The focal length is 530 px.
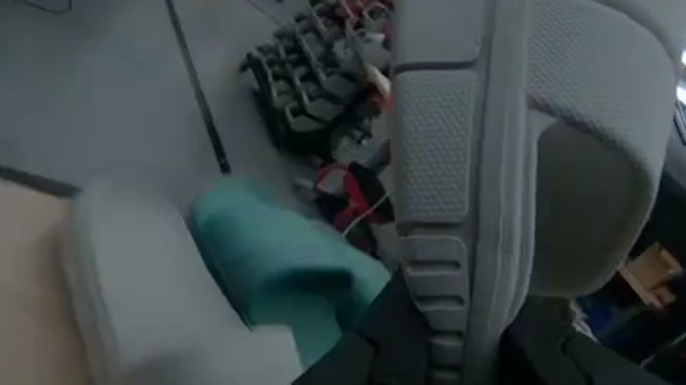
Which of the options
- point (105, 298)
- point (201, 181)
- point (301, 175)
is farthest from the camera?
point (301, 175)

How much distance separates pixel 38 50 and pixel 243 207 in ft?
7.630

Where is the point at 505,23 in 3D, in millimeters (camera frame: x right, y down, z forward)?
(25, -26, 79)

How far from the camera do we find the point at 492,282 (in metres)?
0.076

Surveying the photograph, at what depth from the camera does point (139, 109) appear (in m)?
2.564

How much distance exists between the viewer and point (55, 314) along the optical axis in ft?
0.946

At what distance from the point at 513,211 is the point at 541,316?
0.016 m

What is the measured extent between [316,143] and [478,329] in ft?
11.562

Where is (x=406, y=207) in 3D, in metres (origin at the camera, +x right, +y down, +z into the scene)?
(0.010, 0.002, 0.080)

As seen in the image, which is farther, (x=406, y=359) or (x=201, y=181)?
(x=201, y=181)

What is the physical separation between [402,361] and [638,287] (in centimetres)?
486.7

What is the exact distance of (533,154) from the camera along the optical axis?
0.079 metres

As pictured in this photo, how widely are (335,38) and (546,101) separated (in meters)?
3.454

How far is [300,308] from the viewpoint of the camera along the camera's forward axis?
14.43 inches

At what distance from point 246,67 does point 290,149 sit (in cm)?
87.5

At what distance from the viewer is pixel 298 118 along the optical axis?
3354mm

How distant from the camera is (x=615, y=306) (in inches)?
168.67

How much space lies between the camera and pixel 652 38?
0.277 feet

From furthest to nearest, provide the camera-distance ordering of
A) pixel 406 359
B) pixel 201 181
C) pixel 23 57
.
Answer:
pixel 201 181
pixel 23 57
pixel 406 359

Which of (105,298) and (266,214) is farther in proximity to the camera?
(266,214)

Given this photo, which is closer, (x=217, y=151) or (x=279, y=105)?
(x=217, y=151)

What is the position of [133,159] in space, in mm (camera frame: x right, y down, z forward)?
(-858, -136, 2265)

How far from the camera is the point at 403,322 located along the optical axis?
0.251ft
